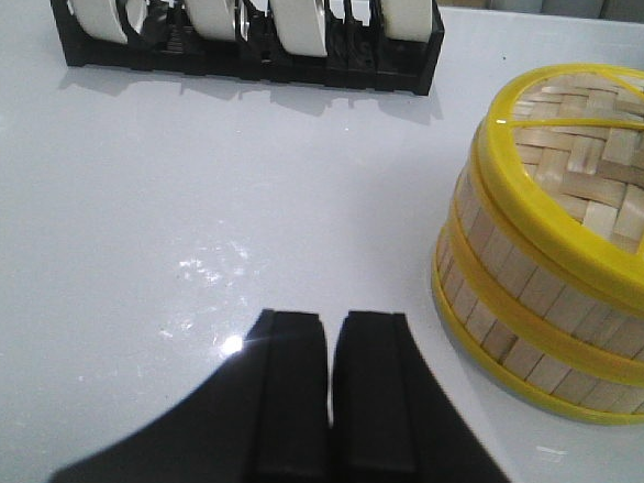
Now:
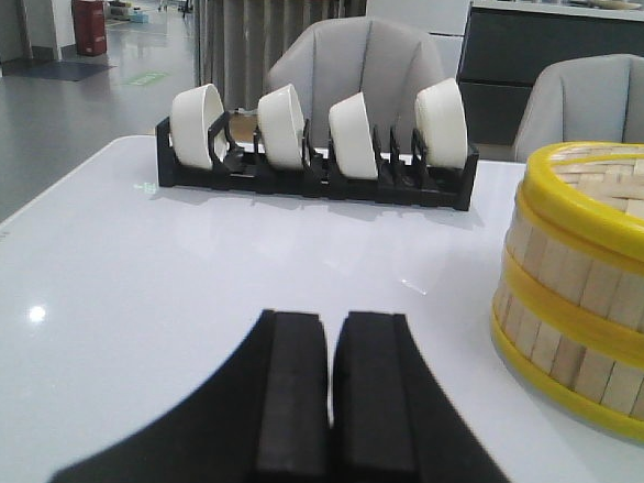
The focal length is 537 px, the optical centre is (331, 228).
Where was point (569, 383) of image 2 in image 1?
[499, 358]
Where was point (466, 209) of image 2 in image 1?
[426, 93]
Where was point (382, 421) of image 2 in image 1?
on the gripper
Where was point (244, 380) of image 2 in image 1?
on the gripper
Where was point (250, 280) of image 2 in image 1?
[177, 213]
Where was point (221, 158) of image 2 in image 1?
[138, 26]
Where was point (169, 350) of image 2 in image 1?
[87, 322]
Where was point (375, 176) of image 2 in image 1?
[323, 54]
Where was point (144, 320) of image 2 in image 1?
[58, 280]
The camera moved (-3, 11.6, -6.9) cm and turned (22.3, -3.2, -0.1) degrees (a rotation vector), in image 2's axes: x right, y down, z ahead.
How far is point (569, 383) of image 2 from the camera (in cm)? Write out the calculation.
In image 1: (499, 358)
Lens distortion: small
Without the rotation = (499, 358) rotated by (-22.3, 3.2, 0.1) degrees = (571, 624)
Shift in y = 624 - 383 = 241 px
Pixels from centre = 624 - 228 = 396 px
Depth = (focal length * move down - pixels from centre * move ahead) / shift = (537 * 11.6 - 396 * (-6.9)) / 241 = (6229.2 - (-2732.4)) / 241 = 8961.6 / 241 = 37.2 cm
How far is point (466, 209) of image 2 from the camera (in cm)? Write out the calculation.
In image 1: (426, 93)
Lens distortion: small
Without the rotation = (426, 93) rotated by (-22.3, 3.2, 0.1) degrees = (455, 305)
Shift in y = 305 - 209 = 96 px
Pixels from centre = 305 - 228 = 77 px
Depth = (focal length * move down - pixels from centre * move ahead) / shift = (537 * 11.6 - 77 * (-6.9)) / 96 = (6229.2 - (-531.3)) / 96 = 6760.5 / 96 = 70.4 cm
